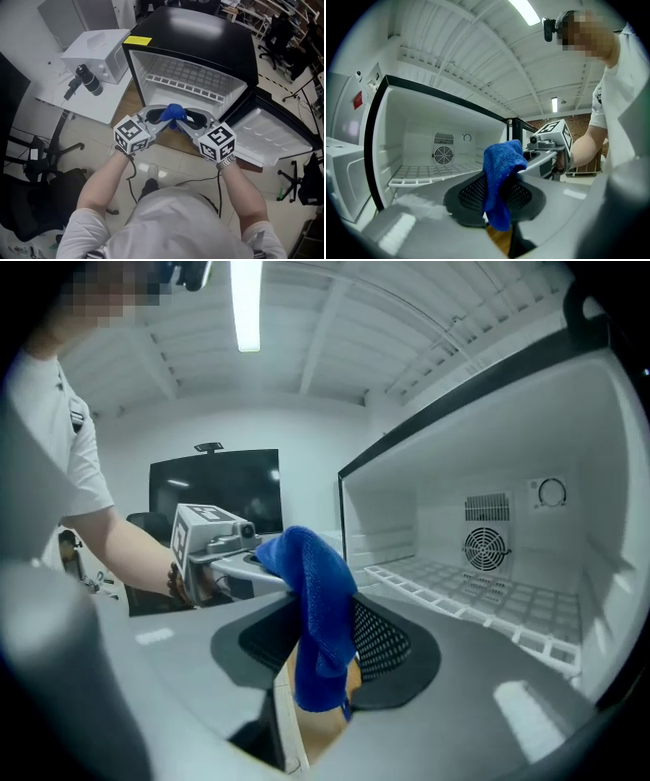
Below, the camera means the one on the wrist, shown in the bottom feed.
Operator: Checking: how far is the point at [445, 587] from my camera right now?
A. 95 mm
B. 200 mm
Robot: B.
Operator: Does the camera see the cloth located at [320, 607] from a shorter distance than the point at [201, 584]?
A. Yes
B. No
Robot: A.
Operator: The point at [327, 629] closer than 55 mm to the lens?
A. No
B. Yes
Robot: A.
Operator: is the point at [418, 432] further away than 250 mm from cam
A. No
B. Yes
Robot: A.
Operator: So is the point at [244, 467] further from the camera than 2000 mm, would you say?
A. No
B. Yes
Robot: A.
Operator: Give me the range from the camera to the point at [378, 417].
A. 3740 mm
B. 15689 mm
C. 1826 mm
D. 7660 mm
Robot: C.
Operator: dist the point at [445, 587] to the point at [378, 417]?
A. 1284 mm
B. 2265 mm
Robot: B.
Operator: Distance of the point at [348, 436] from the lens?
A. 1021 mm
B. 1846 mm
Robot: B.
